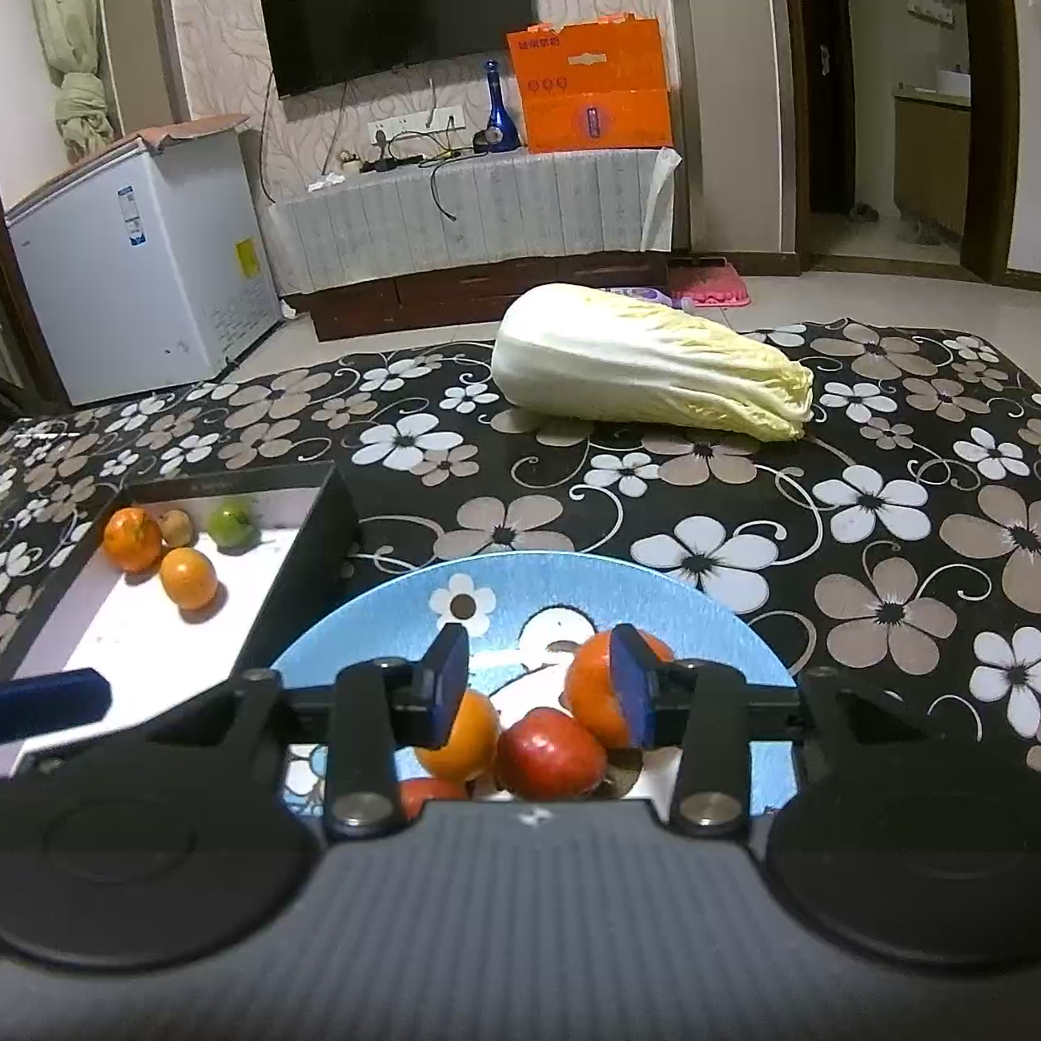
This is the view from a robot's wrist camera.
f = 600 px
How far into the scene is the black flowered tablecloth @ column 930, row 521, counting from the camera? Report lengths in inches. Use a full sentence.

The estimated depth of the black flowered tablecloth @ column 930, row 521 from the camera is 10.8 in.

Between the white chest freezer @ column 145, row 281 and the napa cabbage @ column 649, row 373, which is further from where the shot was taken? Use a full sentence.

Comparing how far the napa cabbage @ column 649, row 373 and the white chest freezer @ column 145, row 281 are from the camera, the farther is the white chest freezer.

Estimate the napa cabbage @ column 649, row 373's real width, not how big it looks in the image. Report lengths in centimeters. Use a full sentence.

The real width of the napa cabbage @ column 649, row 373 is roughly 7.6 cm.

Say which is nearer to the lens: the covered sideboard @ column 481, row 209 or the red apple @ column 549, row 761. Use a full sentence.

Comparing how far the covered sideboard @ column 481, row 209 and the red apple @ column 549, row 761 are from the camera, the nearer is the red apple.

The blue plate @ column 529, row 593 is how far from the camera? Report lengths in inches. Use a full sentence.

The camera sees the blue plate @ column 529, row 593 at a depth of 9.7 in.

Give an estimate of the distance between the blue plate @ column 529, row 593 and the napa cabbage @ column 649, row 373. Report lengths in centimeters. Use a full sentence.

The vector from the blue plate @ column 529, row 593 to the napa cabbage @ column 649, row 373 has a length of 16.2 cm.

